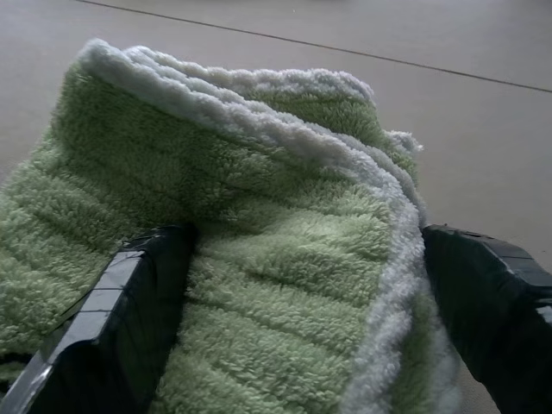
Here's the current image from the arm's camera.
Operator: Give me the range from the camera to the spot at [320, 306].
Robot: The spot at [320, 306] sits about 70 mm away.
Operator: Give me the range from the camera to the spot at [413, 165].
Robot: The spot at [413, 165] sits about 101 mm away.
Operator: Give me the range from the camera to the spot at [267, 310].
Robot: The spot at [267, 310] sits about 73 mm away.
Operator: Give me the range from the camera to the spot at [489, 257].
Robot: The spot at [489, 257] sits about 68 mm away.
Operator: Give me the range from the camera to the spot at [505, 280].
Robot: The spot at [505, 280] sits about 64 mm away.
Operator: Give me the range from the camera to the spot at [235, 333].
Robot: The spot at [235, 333] sits about 73 mm away.
